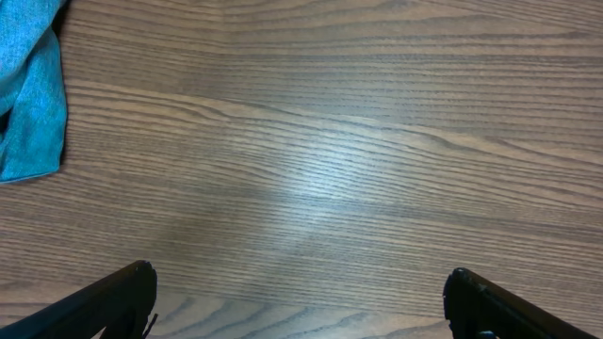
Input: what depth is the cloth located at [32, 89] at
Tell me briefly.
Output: It's 8.8 in away.
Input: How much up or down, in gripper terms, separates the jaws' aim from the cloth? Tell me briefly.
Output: I'd say 1.1 in up.
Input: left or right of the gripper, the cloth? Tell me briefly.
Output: Left, I think.
